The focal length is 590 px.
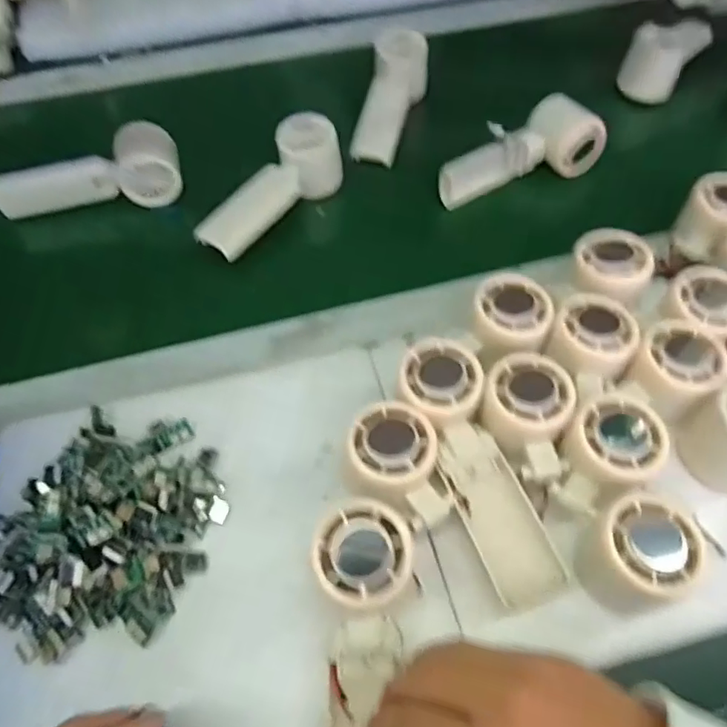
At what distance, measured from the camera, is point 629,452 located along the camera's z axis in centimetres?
34.8

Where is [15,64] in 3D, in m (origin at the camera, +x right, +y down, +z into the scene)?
(-0.408, -0.351, 0.692)

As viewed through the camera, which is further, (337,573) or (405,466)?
(405,466)

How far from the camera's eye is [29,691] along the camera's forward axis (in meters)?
0.326

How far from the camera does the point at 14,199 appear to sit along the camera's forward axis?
53.0 cm

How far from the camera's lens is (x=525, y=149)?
1.798 feet

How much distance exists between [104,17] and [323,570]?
0.692 meters

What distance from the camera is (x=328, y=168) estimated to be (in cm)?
54.9

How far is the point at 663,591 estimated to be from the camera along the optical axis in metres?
0.308

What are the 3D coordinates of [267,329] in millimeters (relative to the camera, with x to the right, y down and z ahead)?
(-78, -28, 479)

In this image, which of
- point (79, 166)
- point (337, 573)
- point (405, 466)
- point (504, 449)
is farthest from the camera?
point (79, 166)

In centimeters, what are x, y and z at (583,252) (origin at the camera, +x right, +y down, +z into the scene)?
(16.5, -8.3, 44.1)

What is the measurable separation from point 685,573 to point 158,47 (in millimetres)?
758

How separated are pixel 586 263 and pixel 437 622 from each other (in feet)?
0.899

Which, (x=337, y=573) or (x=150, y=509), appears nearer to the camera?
(x=337, y=573)

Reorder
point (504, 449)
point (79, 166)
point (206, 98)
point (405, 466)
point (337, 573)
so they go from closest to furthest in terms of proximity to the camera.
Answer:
point (337, 573) → point (405, 466) → point (504, 449) → point (79, 166) → point (206, 98)

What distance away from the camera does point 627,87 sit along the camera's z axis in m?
0.640

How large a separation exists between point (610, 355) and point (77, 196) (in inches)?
18.75

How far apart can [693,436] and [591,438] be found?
0.323ft

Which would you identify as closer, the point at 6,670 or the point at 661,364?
the point at 6,670

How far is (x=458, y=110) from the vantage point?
0.870 m

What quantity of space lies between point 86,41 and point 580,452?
2.272 feet

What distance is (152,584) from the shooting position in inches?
13.57
